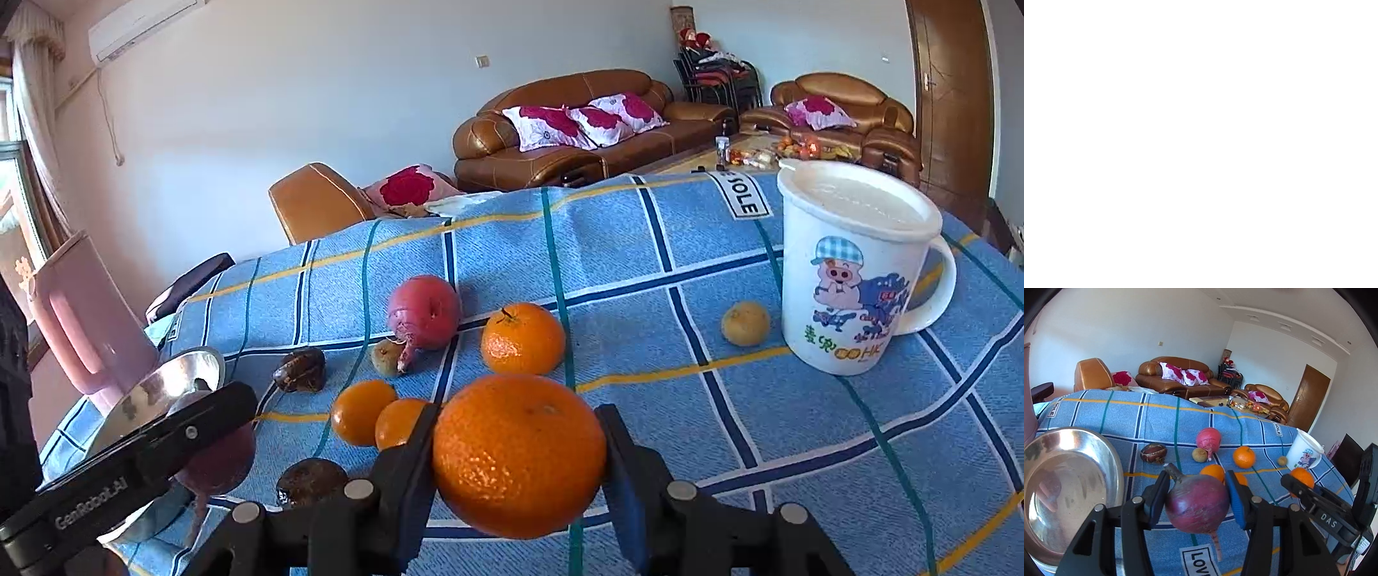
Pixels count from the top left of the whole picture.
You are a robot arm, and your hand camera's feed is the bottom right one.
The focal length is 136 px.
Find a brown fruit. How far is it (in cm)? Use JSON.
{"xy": [1153, 453], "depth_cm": 19.5}
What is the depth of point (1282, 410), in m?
2.80
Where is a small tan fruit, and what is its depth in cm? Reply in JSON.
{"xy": [1199, 455], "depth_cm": 23.6}
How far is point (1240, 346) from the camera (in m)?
3.44
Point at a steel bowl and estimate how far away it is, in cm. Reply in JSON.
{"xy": [1112, 456], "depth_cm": 15.6}
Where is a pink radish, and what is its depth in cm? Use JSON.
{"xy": [1209, 438], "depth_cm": 24.5}
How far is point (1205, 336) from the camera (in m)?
2.84
